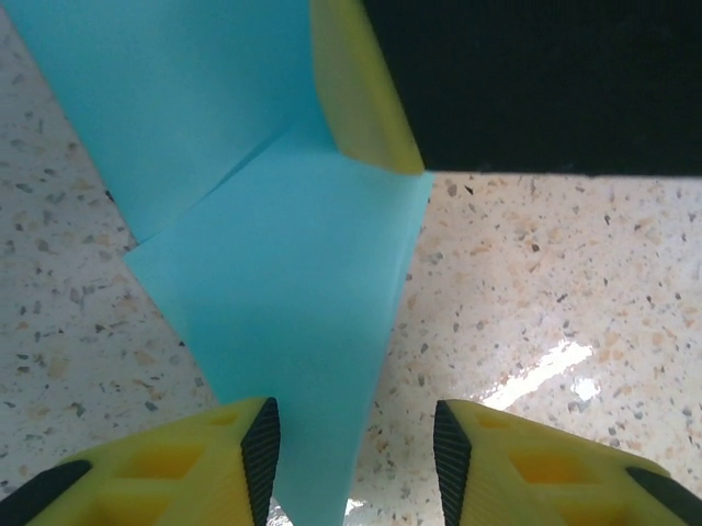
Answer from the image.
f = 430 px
The distance between the lens and the point at (x=180, y=336) is 10.6 centimetres.
The actual distance between the point at (x=160, y=138) and the point at (x=607, y=269) is close to 12.2 centimetres.
As the crow flies, the point at (x=29, y=285) to the point at (x=207, y=197) is 4.8 centimetres.
